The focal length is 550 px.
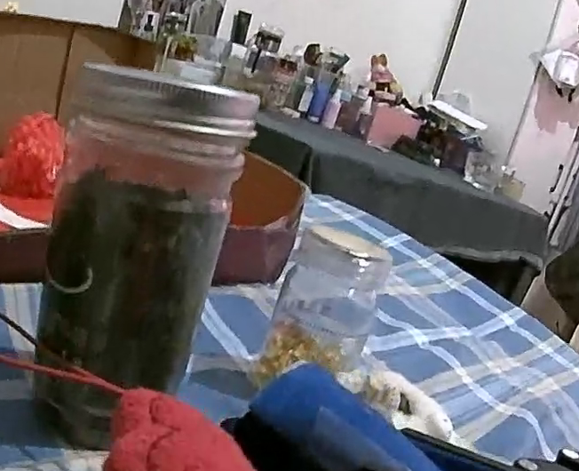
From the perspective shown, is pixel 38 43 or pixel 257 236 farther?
pixel 38 43

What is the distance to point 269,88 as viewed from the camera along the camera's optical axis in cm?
138.7

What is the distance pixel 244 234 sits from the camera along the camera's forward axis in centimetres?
32.4

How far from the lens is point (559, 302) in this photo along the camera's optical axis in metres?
2.08

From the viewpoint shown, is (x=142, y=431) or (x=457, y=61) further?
(x=457, y=61)

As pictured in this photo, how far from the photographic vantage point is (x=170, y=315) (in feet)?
0.55

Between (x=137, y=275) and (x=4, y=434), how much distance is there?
76 millimetres

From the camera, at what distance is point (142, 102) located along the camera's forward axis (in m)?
0.14

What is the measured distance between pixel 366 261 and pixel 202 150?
0.308 ft

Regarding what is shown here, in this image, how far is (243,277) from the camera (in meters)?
0.35

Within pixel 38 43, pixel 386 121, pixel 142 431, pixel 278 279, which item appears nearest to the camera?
pixel 142 431

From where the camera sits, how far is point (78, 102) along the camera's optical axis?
5.92 inches

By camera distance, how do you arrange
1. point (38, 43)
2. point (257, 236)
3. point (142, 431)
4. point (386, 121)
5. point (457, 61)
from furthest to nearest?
point (457, 61) > point (386, 121) > point (38, 43) > point (257, 236) > point (142, 431)

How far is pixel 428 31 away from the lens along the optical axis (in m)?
2.01

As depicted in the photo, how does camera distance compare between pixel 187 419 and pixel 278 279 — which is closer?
pixel 187 419

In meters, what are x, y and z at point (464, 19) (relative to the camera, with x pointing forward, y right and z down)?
(2.044, 0.732, -0.909)

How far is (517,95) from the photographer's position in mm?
1873

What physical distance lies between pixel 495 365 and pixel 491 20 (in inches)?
77.36

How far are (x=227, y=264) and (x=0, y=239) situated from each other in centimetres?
14.3

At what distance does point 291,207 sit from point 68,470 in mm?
226

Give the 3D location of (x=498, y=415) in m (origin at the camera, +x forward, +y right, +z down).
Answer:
(0.298, 0.129, 0.099)

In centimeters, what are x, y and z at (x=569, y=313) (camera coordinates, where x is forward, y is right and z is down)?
(204.1, 117.0, 24.7)

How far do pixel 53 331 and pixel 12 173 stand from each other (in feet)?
0.86
